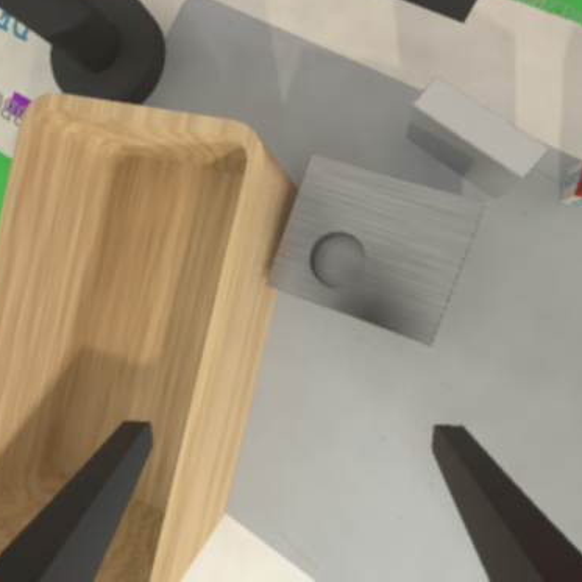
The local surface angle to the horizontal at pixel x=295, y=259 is 0 degrees.
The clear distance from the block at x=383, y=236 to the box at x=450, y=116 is 2 centimeters.
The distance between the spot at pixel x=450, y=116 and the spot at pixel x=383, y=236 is 7 centimeters.
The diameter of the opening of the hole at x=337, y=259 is 3 centimeters.
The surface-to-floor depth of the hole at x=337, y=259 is 2 centimeters.
